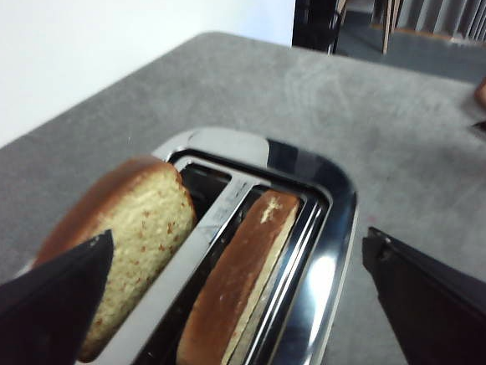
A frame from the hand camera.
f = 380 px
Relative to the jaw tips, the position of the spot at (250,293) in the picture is lower.
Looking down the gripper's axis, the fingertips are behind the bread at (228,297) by 1.1 centimetres.
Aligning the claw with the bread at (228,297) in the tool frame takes 0.4 centimetres to the left and 3.3 centimetres down.
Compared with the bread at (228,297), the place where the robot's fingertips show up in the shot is higher.
